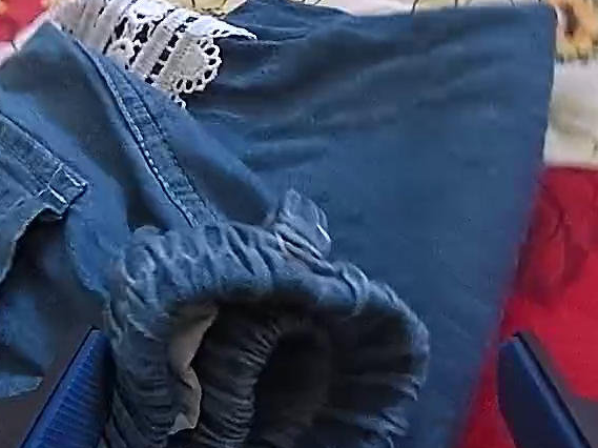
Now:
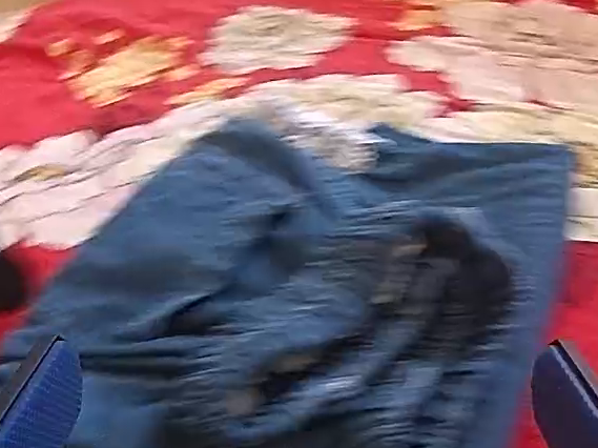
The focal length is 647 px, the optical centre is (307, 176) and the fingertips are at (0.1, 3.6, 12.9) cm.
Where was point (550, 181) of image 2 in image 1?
[510, 71]
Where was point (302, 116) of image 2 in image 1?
[138, 5]
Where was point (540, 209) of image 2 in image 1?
[492, 128]
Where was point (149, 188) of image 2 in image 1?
out of view
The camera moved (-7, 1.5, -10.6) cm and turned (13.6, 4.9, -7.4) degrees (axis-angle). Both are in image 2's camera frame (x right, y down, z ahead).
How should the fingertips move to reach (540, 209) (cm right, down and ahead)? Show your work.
Same point in image 1: (492, 128)
Lens distortion: too large to triangulate
Depth ≈ 25.7 cm
Right of the camera ≈ 9.7 cm
Down from the camera ≈ 1.4 cm
Offset = (right, down, depth) − fingertips = (9.7, 1.4, 25.7) − (0.1, 3.6, 12.9) = (9.6, -2.2, 12.8) cm
Between the fingers? no
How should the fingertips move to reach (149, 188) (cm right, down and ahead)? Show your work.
Same point in image 1: out of view, so can't triangulate
Depth ≈ 26.9 cm
Right of the camera = (x − centre x) × depth ÷ focal length = (149 − 307) × 26.9 ÷ 647 = -6.6 cm
Down from the camera = (y − centre y) × depth ÷ focal length = (188 − 176) × 26.9 ÷ 647 = 0.5 cm
Offset = (right, down, depth) − fingertips = (-6.6, 0.5, 26.9) − (0.1, 3.6, 12.9) = (-6.7, -3.1, 14.0) cm
Between the fingers? no
